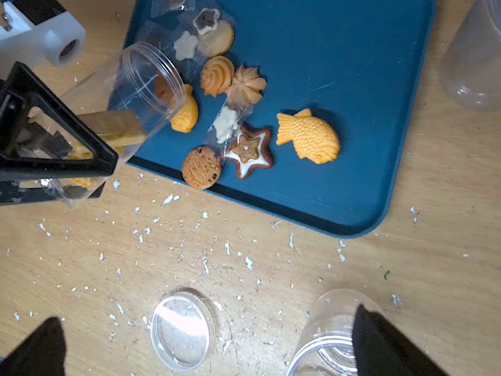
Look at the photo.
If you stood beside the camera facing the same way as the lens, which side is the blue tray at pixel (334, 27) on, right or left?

right

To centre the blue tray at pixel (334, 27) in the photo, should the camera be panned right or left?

right

